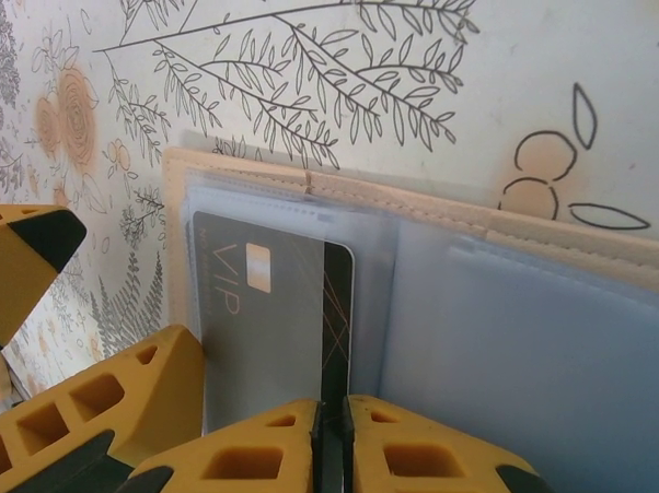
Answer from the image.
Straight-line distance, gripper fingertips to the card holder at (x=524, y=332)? 44 mm, roughly.
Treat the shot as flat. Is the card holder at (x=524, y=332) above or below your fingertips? The card holder at (x=524, y=332) appears above the fingertips in the shot.
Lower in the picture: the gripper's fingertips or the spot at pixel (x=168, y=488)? The spot at pixel (x=168, y=488) is lower in the picture.
